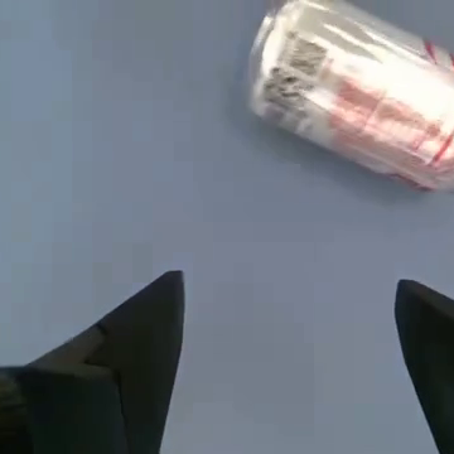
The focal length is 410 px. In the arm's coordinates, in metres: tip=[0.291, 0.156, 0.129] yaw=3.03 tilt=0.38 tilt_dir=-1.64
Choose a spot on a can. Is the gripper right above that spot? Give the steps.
Can: at (380, 93)
Going straight down, the gripper lands at: (280, 266)
Gap right in the image ≈ 0.042 m
Gap up in the image ≈ 0.080 m
Image right, in the arm's axes = (cos(yaw), sin(yaw)) = (cos(3.03), sin(3.03)) = (-0.994, 0.111)
Image up, in the arm's axes = (-sin(yaw), cos(yaw)) = (-0.111, -0.994)
Move = gap right × image right + gap up × image up = 0.042 × (-0.994, 0.111) + 0.080 × (-0.111, -0.994) = (-0.051, -0.075) m
Goal = tip + move = (0.291, 0.156) + (-0.051, -0.075) = (0.240, 0.081) m
Distance to move = √((-0.051)² + (-0.075)²) = 0.091 m
Lined up (within 0.02 m)? 0.091 ≥ 0.02, so no
